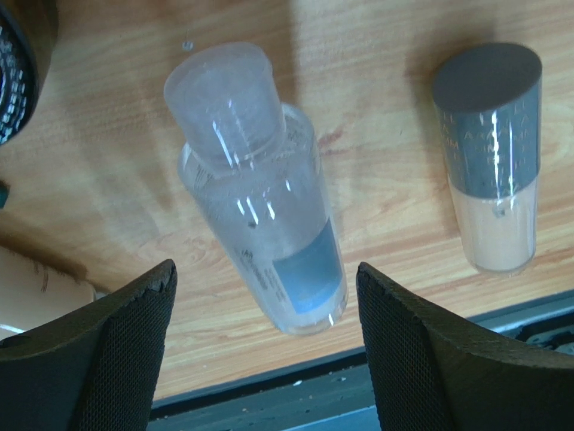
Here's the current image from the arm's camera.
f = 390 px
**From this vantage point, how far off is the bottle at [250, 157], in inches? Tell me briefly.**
From the viewpoint of this photo, the bottle at [250, 157] is 4.0 in away.

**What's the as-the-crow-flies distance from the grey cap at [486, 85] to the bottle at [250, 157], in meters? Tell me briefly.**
The grey cap at [486, 85] and the bottle at [250, 157] sit about 0.075 m from each other.

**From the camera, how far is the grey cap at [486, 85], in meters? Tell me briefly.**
Measured from the camera, the grey cap at [486, 85] is 0.115 m away.

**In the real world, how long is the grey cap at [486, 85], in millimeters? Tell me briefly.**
Measured end to end, the grey cap at [486, 85] is approximately 52 mm.

